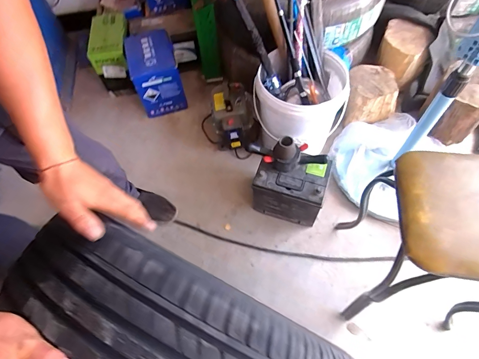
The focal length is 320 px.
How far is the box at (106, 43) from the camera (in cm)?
139.0
